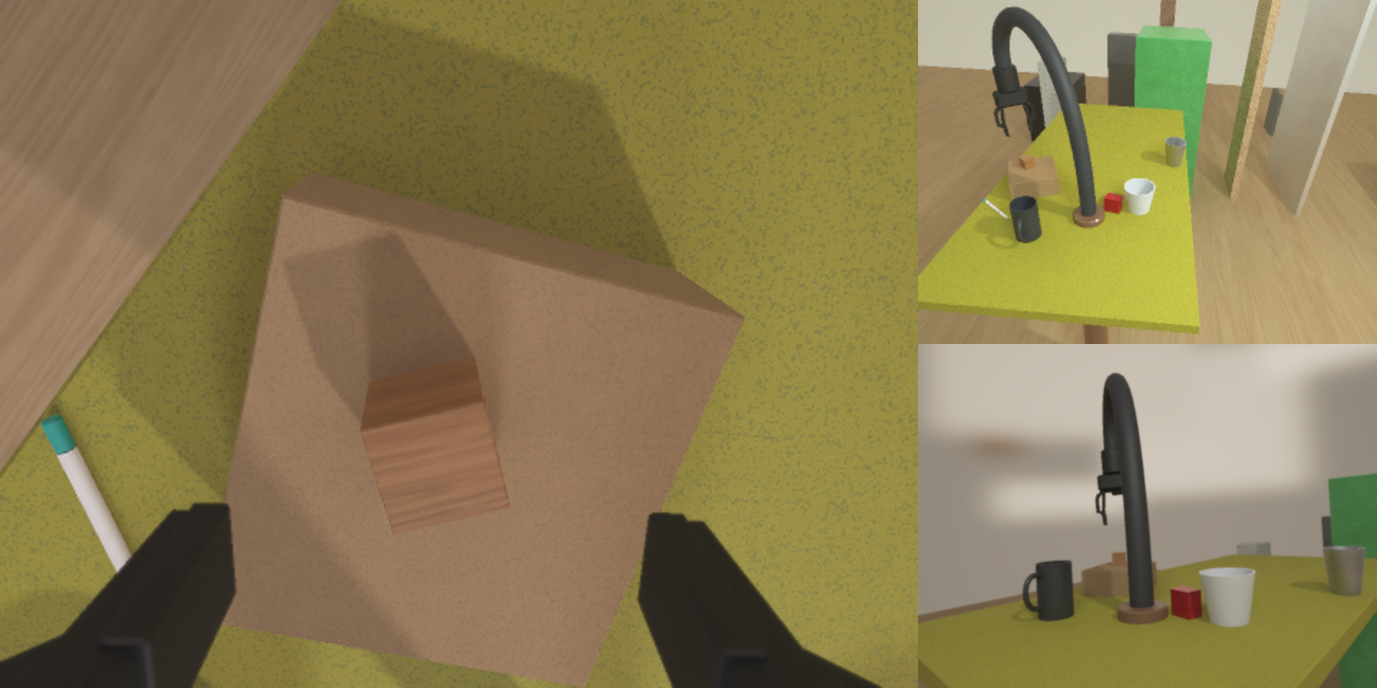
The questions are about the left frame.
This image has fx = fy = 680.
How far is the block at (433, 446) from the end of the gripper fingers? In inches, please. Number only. 3.0
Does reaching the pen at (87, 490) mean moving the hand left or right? left
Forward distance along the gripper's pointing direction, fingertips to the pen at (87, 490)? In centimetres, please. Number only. 15.5
